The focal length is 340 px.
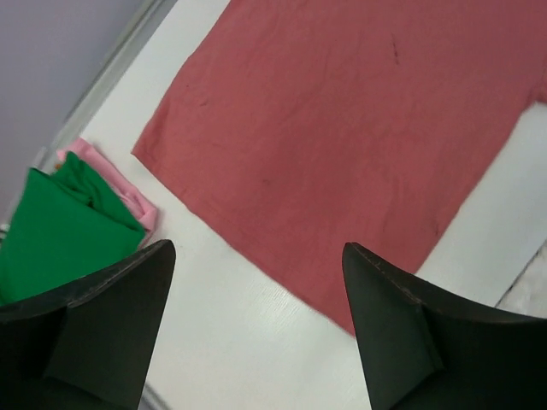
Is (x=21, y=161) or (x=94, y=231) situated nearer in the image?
(x=94, y=231)

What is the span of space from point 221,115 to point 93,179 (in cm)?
23.3

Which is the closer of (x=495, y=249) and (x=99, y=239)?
(x=495, y=249)

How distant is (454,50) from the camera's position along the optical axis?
457 millimetres

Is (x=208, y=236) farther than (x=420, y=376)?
Yes

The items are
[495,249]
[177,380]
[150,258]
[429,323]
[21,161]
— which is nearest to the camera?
[429,323]

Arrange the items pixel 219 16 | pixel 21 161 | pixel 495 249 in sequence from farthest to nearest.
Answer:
1. pixel 21 161
2. pixel 219 16
3. pixel 495 249

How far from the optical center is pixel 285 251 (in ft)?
1.576

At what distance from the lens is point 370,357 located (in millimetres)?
108

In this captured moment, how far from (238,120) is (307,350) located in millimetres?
358

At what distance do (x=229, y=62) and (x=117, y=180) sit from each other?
0.270 meters

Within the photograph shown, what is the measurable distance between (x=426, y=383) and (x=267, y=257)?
41.9 centimetres

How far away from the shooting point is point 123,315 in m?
0.100

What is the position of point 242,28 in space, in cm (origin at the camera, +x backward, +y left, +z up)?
(-55.0, 4.6, 30.1)

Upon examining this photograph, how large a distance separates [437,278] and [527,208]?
0.457ft

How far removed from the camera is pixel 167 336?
51.5 cm

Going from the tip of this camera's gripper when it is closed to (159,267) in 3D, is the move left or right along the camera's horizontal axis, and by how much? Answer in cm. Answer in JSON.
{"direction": "left", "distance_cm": 3.8}

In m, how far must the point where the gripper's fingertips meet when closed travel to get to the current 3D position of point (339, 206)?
0.338

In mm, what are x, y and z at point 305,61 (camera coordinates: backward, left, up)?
(-512, -55, 229)

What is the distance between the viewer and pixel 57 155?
62.1cm

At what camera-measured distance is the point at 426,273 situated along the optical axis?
432 millimetres

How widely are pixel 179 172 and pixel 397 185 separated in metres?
0.336

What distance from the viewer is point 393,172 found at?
1.505ft

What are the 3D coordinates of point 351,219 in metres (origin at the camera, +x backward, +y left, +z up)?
(-0.465, -0.114, -0.013)

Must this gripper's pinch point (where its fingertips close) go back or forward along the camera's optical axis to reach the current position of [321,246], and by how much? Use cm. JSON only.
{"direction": "forward", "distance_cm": 32.1}

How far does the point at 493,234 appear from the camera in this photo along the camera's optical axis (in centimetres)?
41.8

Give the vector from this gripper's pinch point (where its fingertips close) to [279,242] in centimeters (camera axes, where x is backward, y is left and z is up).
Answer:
(-33.5, -1.9, -2.9)
